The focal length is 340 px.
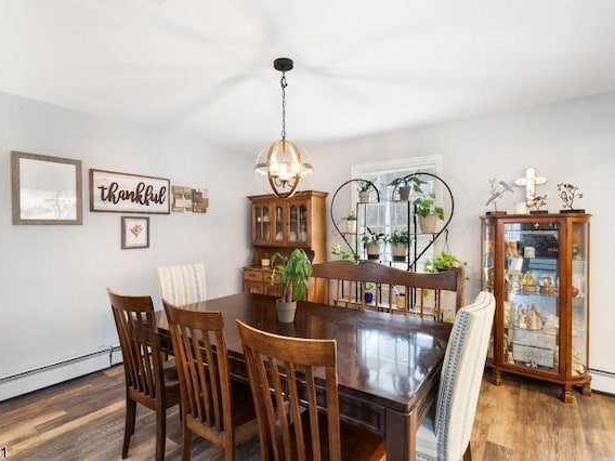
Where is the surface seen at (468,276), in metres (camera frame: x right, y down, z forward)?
(1.57, 0.45, 3.37)

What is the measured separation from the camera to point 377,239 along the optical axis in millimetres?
3661

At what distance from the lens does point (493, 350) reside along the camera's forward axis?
3.07 m

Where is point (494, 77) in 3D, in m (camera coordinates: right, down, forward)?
(1.33, -1.09, 2.46)

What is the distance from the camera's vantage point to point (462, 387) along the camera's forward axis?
137 centimetres

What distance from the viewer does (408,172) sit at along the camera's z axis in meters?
3.77

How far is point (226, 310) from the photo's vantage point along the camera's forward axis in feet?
7.78

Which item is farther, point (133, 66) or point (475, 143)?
point (475, 143)

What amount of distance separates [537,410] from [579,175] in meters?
1.91

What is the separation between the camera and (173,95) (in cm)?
272

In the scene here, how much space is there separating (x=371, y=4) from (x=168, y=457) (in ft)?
8.79

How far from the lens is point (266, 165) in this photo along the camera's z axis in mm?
2176

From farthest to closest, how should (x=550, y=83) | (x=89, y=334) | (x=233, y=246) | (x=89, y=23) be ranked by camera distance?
(x=233, y=246) > (x=89, y=334) > (x=550, y=83) > (x=89, y=23)

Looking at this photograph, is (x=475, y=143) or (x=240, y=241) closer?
(x=475, y=143)

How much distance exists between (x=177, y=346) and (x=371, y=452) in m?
0.97

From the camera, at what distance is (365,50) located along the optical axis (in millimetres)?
2057

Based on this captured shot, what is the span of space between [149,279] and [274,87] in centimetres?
235

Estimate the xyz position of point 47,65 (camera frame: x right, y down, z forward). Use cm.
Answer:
(-171, -108, 216)

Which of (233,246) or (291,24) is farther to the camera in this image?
(233,246)

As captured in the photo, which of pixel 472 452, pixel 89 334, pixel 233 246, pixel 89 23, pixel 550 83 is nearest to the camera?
pixel 89 23

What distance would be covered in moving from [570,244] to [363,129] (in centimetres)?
211

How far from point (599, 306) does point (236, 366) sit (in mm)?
3002

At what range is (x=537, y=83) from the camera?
2.58m
